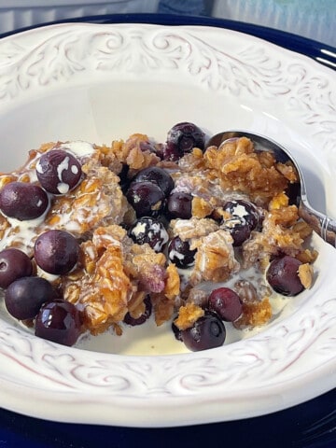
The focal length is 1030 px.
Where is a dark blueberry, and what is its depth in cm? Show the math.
Position in the image: (28, 297)
Endpoints: (7, 308), (50, 284)
Size in pixels = sqrt((50 - 7)^2 + (308 - 284)^2) = 49 px
Actual size: about 1.4 cm
Distance = focal length * actual size / size in pixels = 1030 * 1.4 / 49 = 29.4 cm
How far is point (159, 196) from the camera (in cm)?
30.7
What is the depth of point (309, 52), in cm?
36.0
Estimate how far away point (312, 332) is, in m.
0.261
